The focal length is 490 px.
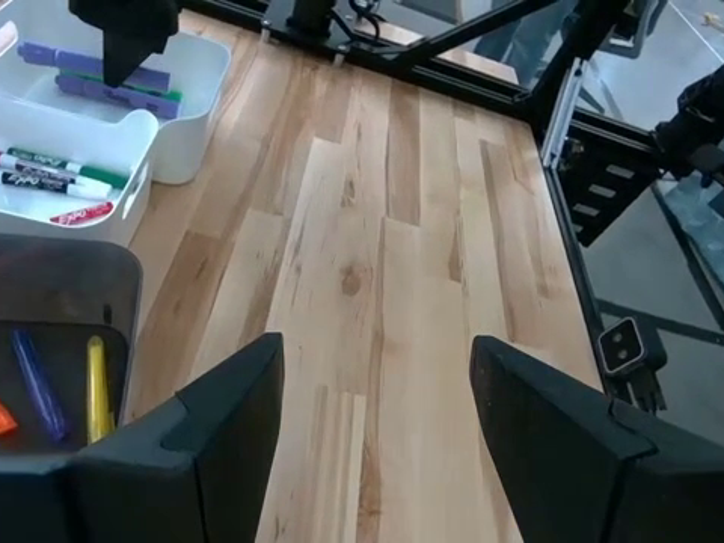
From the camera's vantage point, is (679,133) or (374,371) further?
(679,133)

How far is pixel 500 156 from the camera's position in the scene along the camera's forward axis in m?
0.679

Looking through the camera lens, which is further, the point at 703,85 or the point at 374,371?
the point at 703,85

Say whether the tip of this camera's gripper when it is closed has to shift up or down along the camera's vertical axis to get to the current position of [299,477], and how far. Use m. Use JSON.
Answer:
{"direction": "down", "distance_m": 0.118}

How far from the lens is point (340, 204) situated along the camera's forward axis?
0.510 metres

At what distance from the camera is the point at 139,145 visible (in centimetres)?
41.0

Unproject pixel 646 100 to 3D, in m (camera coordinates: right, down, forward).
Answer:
(1.669, -1.006, 2.928)

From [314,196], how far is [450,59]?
43.8 cm

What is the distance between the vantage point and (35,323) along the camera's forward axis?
1.079 ft

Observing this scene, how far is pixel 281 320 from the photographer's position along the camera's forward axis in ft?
1.305

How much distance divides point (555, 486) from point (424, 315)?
1.228 feet

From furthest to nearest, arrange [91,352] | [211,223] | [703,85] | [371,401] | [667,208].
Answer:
1. [667,208]
2. [703,85]
3. [211,223]
4. [371,401]
5. [91,352]

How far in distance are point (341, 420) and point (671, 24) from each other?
486.3 cm

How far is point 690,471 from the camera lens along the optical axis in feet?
0.179

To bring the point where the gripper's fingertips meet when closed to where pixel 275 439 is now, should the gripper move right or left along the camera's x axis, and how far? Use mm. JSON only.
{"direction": "left", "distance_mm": 23}

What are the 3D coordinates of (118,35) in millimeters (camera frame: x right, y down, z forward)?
(-166, -161, 325)

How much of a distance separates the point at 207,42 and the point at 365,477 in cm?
42.4

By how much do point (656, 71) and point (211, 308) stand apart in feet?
12.258

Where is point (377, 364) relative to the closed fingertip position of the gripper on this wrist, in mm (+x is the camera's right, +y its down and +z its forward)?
(7, 56, 291)

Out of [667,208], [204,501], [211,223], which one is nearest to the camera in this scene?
[204,501]

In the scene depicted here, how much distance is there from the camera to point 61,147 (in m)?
0.412

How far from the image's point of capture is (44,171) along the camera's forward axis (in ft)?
1.325

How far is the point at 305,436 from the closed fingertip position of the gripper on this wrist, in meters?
0.257

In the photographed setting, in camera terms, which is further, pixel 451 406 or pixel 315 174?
pixel 315 174

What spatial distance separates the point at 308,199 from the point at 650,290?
2.079 metres

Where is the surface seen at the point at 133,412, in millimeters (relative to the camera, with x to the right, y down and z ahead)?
(-151, 93, 315)

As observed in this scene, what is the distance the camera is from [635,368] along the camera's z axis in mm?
439
